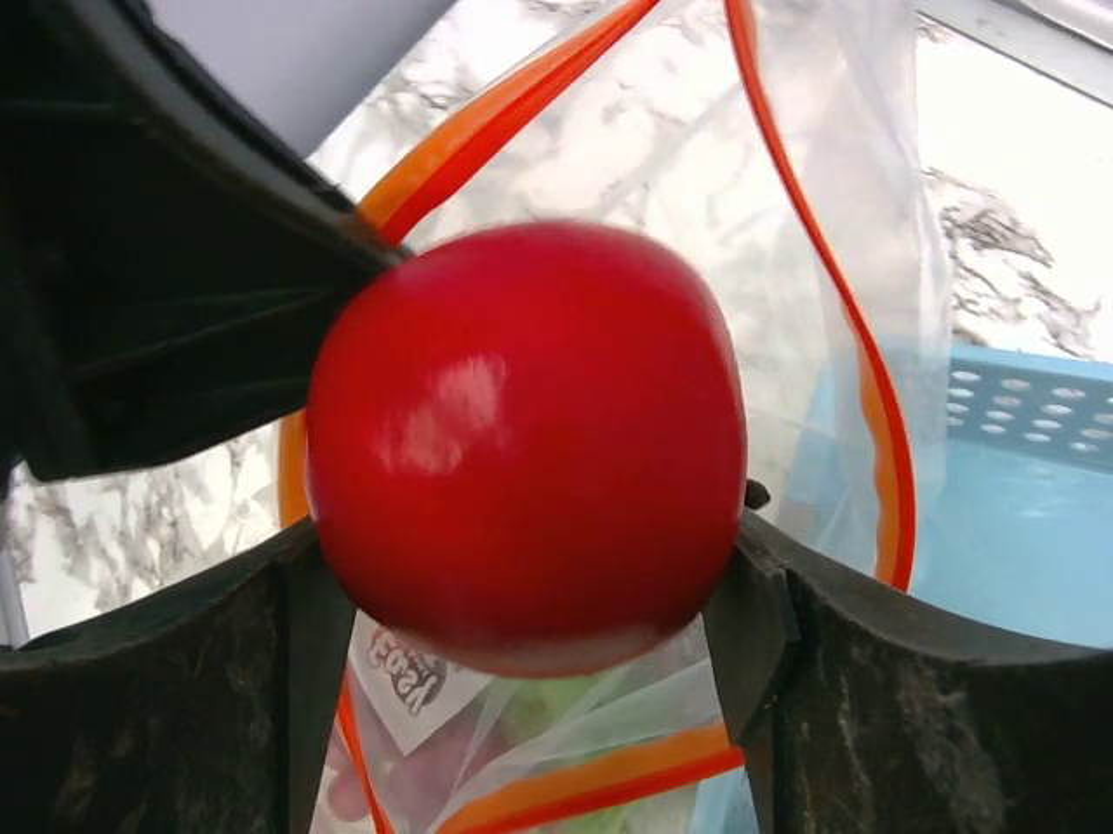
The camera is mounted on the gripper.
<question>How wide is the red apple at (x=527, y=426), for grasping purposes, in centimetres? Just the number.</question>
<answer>6.7</answer>
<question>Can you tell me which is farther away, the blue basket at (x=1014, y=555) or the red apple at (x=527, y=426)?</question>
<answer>blue basket</answer>
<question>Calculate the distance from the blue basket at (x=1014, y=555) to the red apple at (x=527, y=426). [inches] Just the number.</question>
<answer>10.2</answer>
